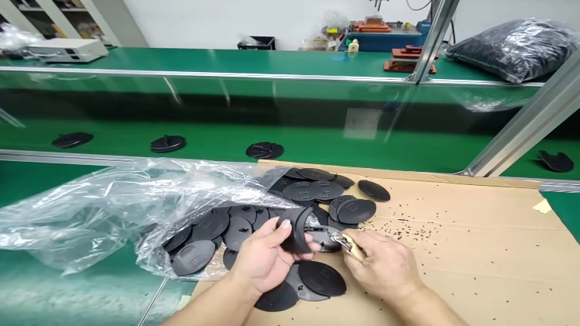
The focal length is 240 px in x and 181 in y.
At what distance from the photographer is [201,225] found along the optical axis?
402mm

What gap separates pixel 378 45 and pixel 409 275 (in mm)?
1470

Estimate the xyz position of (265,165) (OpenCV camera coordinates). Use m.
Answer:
(-0.048, 0.008, 0.501)

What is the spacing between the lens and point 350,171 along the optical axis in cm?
49.4

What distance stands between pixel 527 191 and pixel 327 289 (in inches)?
17.47

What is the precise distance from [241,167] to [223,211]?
0.111 meters

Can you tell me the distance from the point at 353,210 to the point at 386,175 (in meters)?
0.136

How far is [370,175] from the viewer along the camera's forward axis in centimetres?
48.4

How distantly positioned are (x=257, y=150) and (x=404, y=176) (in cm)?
33.4

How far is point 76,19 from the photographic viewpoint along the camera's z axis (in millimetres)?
2595

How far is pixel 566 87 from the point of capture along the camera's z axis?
281 mm

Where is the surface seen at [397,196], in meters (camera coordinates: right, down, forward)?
(0.202, 0.084, 0.436)

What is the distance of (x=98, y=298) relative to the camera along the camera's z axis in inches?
13.15

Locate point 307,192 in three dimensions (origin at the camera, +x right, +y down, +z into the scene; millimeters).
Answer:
(33, 73, 437)

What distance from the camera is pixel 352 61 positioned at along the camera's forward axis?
150.0 cm

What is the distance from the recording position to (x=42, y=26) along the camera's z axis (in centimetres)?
253.5

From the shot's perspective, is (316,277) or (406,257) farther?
(316,277)

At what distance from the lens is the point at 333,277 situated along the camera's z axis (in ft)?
1.048

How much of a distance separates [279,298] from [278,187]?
0.224 meters
